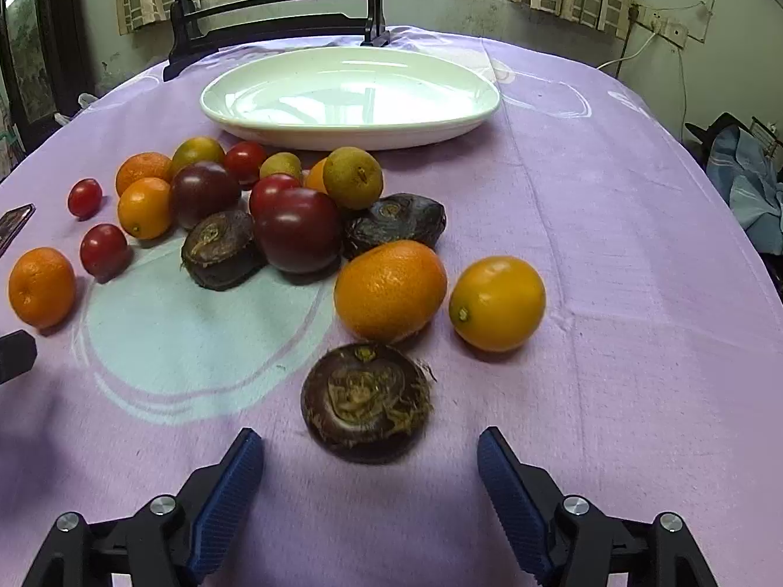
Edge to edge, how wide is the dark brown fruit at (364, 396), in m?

Roughly 0.039 m

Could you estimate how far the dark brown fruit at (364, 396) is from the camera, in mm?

Roughly 109 mm

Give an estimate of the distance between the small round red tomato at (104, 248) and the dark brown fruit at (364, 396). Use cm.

Roughly 16.2 cm

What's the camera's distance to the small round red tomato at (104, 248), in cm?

Roughly 15.1 cm

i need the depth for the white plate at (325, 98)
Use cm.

Roughly 27.4 cm

